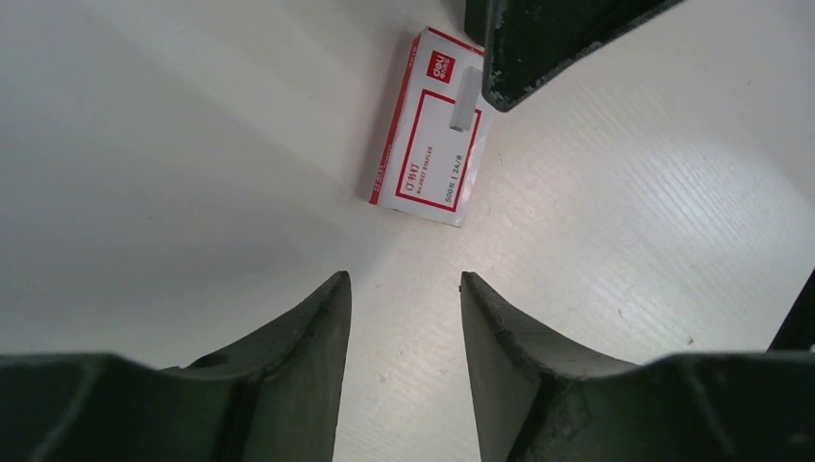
the box estimated length ... 7.0 cm.
the box_width ... 3.9 cm.
distance camera to the box ... 16.6 cm.
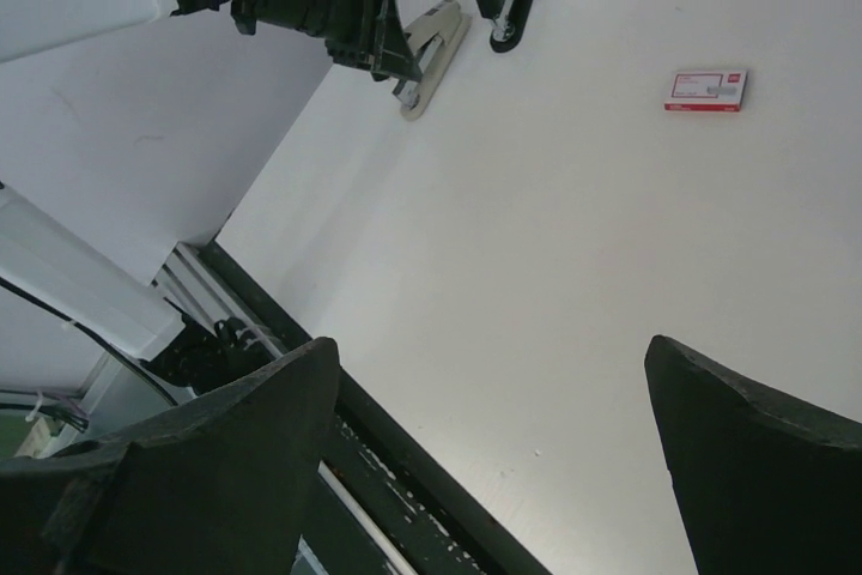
the red-and-white box estimated length ... 6.4 cm.
distance camera to the red-and-white box ... 47.9 cm.
